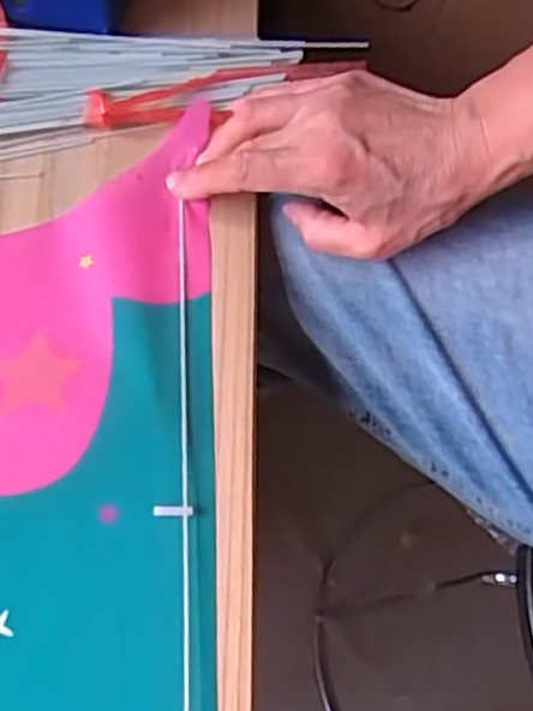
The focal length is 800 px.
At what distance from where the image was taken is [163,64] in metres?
0.44

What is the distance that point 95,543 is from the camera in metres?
0.35

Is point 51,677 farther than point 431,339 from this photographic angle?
No

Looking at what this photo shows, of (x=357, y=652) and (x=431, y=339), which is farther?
(x=357, y=652)

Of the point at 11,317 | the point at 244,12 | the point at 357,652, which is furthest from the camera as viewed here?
the point at 357,652

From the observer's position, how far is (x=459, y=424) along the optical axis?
432 millimetres

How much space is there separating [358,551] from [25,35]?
25.67 inches

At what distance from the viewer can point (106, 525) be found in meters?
0.36

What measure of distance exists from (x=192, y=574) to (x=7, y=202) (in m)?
0.21

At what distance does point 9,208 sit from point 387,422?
23.6cm

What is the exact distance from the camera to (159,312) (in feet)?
1.30

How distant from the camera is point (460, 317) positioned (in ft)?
1.38

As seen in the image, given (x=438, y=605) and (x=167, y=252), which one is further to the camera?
(x=438, y=605)

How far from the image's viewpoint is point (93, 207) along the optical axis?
40.8 centimetres

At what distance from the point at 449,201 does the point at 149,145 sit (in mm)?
168

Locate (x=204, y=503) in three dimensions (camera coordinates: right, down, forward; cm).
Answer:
(-2.9, 6.7, 36.5)

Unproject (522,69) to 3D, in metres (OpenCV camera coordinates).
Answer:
(0.114, -0.129, 0.370)

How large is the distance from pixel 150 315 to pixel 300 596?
0.55 meters

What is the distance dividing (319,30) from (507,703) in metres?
0.67

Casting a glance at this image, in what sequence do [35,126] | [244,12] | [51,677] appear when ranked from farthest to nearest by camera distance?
[244,12] → [35,126] → [51,677]

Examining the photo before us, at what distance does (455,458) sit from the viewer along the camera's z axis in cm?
43.6

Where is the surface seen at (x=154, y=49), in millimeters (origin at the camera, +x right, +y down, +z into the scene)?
(-64, -173, 445)

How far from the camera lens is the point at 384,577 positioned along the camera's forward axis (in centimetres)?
88.7
